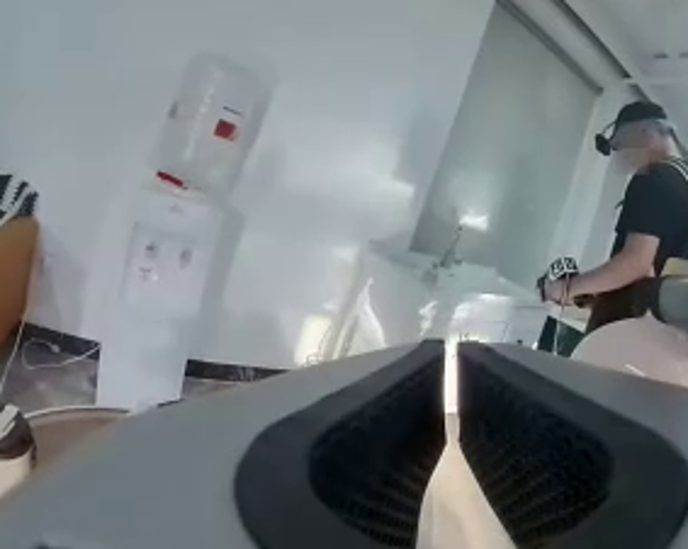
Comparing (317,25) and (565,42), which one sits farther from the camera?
(565,42)

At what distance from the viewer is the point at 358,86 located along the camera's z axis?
1.59 metres

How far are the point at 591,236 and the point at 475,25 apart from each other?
85.18 inches

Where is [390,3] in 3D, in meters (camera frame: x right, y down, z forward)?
(0.165, -1.314, 1.470)

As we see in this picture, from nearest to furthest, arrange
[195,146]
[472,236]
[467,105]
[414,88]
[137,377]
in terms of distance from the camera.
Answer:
[195,146]
[137,377]
[414,88]
[467,105]
[472,236]

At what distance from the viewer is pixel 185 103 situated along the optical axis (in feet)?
3.80

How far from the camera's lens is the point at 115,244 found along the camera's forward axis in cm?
147.6

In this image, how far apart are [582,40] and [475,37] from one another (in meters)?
1.18

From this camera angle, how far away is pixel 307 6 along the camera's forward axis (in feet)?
4.47

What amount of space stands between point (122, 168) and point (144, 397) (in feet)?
2.78

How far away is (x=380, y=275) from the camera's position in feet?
5.75

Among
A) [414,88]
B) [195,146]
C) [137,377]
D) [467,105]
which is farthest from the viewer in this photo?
[467,105]

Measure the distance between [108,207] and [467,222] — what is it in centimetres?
190.7

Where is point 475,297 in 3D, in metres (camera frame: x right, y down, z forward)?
(0.574, 0.121, 1.598)

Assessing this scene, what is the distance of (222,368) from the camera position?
1.84 m

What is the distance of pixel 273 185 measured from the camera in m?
1.62

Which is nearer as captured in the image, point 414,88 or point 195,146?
point 195,146

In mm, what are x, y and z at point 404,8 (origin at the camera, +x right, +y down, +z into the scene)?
(246, -1323, 1504)

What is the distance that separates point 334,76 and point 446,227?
1122 mm

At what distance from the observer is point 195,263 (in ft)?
4.28

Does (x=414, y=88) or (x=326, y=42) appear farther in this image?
(x=414, y=88)

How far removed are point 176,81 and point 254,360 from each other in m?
1.29

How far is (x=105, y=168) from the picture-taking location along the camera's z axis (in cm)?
135.7
